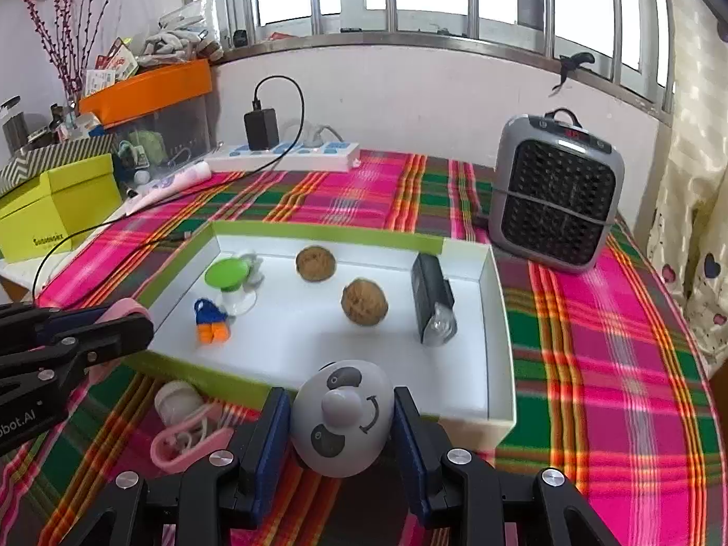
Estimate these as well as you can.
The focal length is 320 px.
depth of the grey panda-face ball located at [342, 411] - 4.0 in
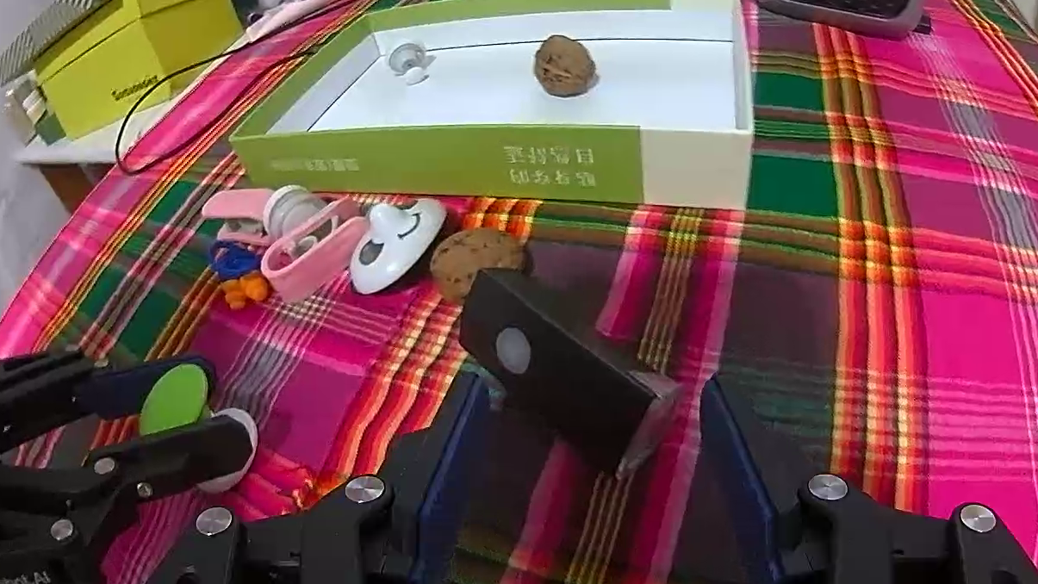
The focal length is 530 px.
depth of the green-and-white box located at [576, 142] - 7.0 in
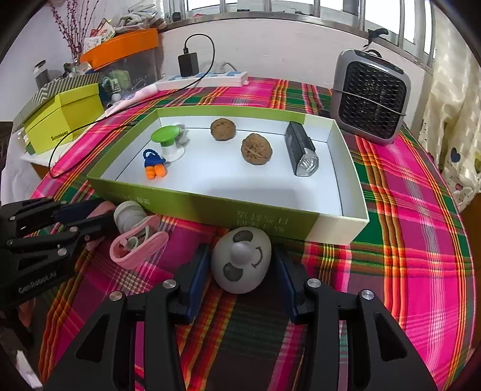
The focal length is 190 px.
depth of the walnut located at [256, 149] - 6.6 in
